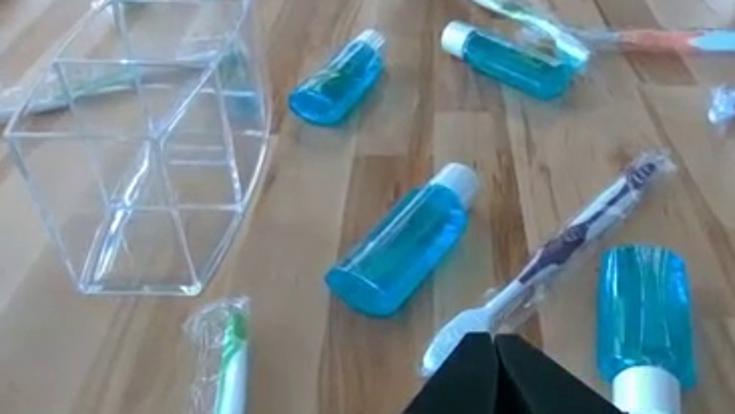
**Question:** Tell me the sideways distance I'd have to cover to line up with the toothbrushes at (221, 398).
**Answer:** Left: 3 in

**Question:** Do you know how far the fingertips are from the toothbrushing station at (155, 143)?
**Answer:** Roughly 13 in

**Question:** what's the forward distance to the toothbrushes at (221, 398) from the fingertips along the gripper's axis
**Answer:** Roughly 4 in

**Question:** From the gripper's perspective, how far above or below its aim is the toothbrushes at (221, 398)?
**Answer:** Down: 3 in

